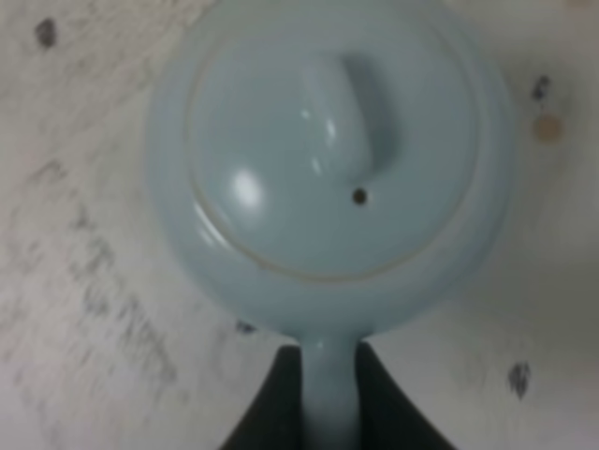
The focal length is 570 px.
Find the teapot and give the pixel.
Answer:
(328,159)

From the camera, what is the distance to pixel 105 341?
23.3 cm

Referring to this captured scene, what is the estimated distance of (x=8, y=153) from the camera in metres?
0.236

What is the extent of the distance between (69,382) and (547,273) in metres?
0.195

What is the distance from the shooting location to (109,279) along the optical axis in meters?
0.233

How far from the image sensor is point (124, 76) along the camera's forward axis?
0.233 meters

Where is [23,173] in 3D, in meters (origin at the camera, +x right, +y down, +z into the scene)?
(-0.114, -0.021, 0.236)

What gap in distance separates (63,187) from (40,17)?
7.1 cm

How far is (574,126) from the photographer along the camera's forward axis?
223 mm

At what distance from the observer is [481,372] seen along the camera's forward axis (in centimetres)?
22.4

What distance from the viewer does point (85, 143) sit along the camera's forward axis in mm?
234

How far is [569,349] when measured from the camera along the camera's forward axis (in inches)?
8.74

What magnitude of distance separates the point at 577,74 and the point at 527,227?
62mm

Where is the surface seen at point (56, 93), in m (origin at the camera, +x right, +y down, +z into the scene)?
(-0.100, -0.054, 0.235)

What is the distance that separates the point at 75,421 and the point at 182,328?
57 millimetres
